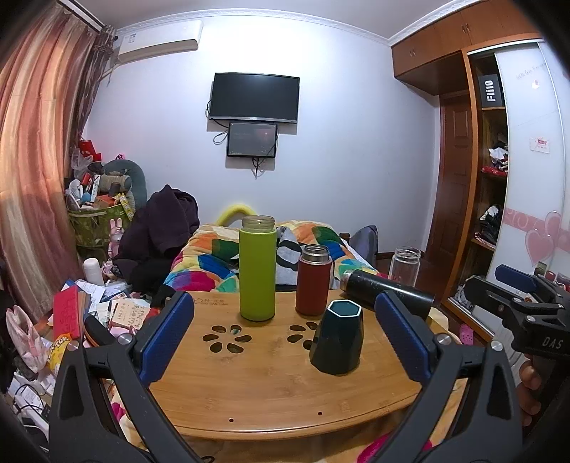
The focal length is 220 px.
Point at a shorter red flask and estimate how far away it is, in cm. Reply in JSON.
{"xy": [314, 280], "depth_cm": 37.8}
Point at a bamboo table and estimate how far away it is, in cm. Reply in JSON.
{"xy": [271, 388], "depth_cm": 22.1}
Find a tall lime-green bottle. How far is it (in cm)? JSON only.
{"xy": [257, 268], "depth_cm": 35.2}
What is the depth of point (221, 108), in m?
1.55
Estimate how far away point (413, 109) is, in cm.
188.9
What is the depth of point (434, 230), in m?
2.20
